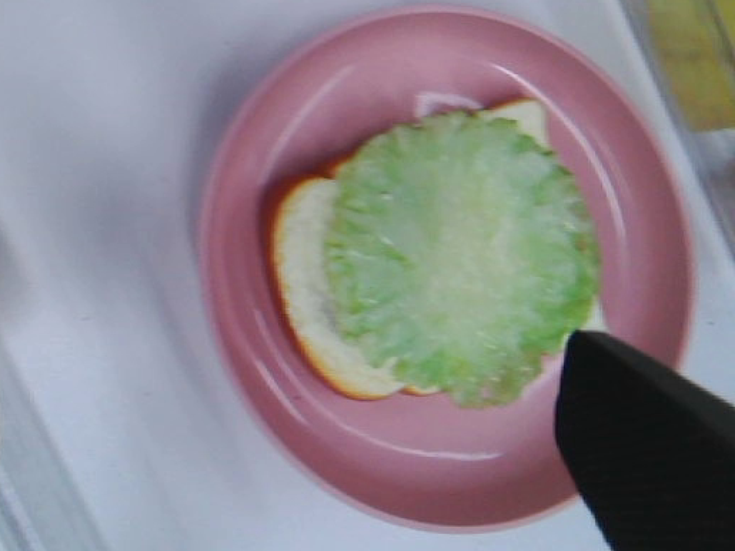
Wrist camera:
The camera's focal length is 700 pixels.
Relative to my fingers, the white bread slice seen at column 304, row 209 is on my right.
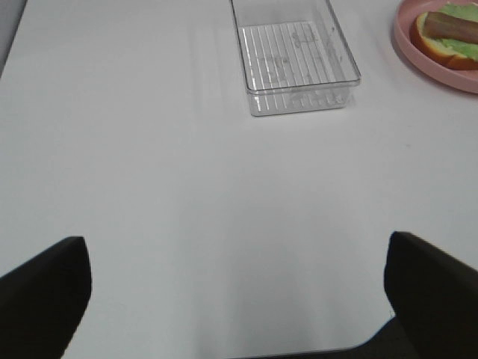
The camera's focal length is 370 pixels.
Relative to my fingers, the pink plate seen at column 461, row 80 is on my right.
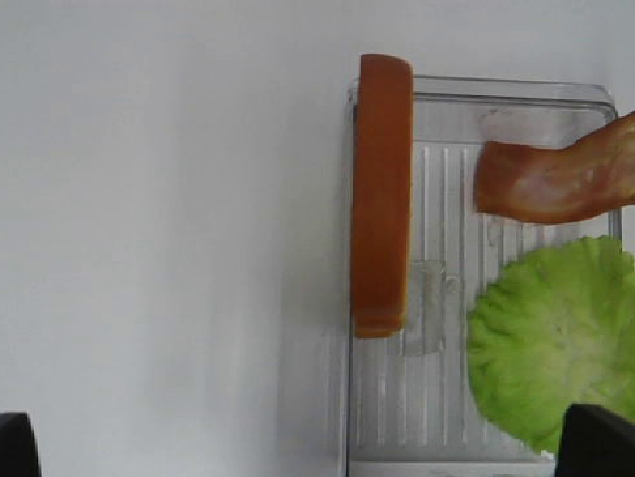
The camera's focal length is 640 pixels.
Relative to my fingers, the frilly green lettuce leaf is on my right.
